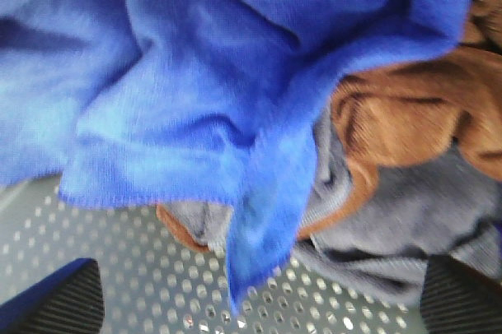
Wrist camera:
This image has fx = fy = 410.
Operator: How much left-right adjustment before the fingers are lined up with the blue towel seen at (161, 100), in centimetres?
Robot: Should be 4.2 cm to the left.
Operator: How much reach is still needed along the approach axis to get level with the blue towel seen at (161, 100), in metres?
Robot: About 0.075 m.
